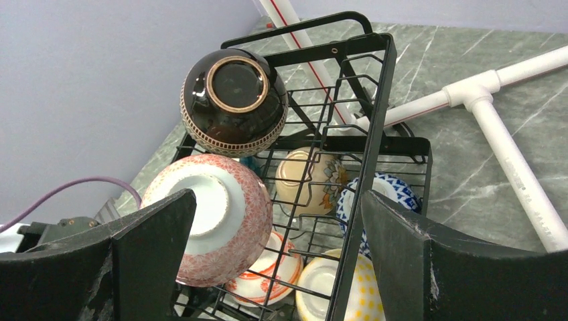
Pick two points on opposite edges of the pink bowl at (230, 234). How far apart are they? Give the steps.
Physical span: about 10.5 cm
Edge pixels: (185, 157), (240, 274)
Span in pixels = sqrt((240 - 185)^2 + (274 - 157)^2) = 129 px
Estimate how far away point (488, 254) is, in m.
0.062
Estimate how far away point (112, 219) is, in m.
0.756
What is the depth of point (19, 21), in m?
0.566
